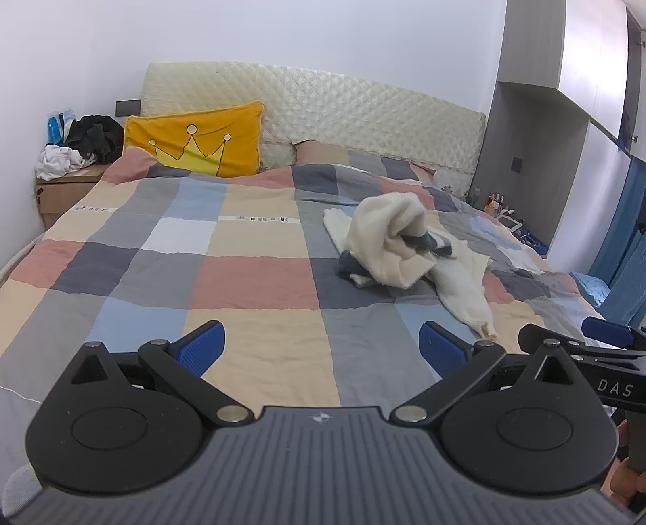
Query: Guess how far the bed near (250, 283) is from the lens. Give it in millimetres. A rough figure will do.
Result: Depth: 615 millimeters.
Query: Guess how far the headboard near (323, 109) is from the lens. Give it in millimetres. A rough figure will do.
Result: Depth: 1321 millimeters.
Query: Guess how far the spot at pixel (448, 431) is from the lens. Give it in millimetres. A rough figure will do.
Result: Depth: 53 millimeters.
